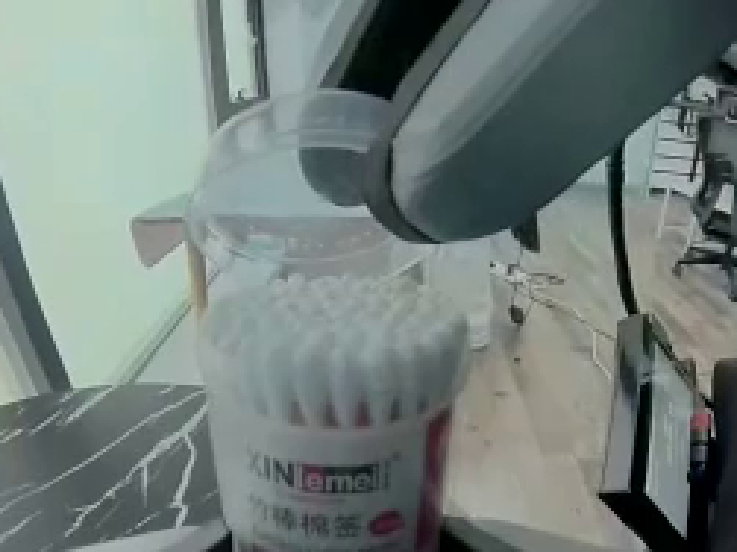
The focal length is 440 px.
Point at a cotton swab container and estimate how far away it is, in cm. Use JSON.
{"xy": [330, 359], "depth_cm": 7.4}
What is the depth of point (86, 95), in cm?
123.3
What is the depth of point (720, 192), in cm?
204.9
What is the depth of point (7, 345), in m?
0.972
